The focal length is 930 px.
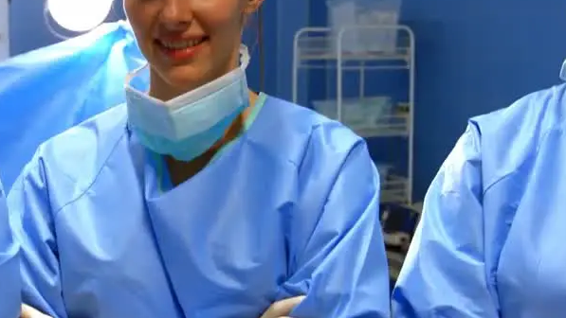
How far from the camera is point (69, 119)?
2.02 m

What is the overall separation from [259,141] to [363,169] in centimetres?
15

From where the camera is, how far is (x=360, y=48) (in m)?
3.86

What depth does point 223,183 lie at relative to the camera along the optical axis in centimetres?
132

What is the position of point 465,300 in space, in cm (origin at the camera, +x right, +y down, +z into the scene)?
(24, 19, 126)

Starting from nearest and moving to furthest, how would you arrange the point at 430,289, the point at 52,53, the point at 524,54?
the point at 430,289
the point at 52,53
the point at 524,54

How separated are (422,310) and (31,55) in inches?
44.8

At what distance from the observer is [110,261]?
1.26 metres

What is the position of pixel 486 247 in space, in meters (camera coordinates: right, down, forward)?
(0.28, 0.12, 1.31)

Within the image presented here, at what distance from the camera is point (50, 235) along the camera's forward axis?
129 cm

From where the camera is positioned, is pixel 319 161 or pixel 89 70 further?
pixel 89 70

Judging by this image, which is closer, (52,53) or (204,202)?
(204,202)

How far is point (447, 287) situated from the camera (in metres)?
1.27

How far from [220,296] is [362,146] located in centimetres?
30

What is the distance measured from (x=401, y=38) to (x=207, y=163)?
279 cm

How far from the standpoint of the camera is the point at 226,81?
133cm

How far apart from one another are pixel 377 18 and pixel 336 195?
2.70m

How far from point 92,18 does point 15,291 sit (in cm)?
120

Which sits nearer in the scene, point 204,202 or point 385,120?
point 204,202

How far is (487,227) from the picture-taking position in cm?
132

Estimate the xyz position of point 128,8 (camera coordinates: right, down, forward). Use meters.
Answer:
(-0.23, -0.22, 1.36)

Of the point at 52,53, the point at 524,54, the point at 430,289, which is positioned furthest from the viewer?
the point at 524,54

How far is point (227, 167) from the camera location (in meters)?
1.33
